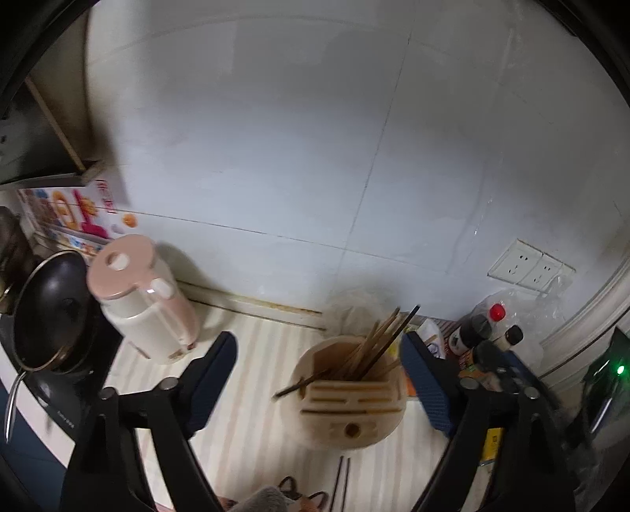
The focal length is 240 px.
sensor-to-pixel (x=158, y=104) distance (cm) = 20.2
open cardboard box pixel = not in view
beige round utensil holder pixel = (x=350, y=398)
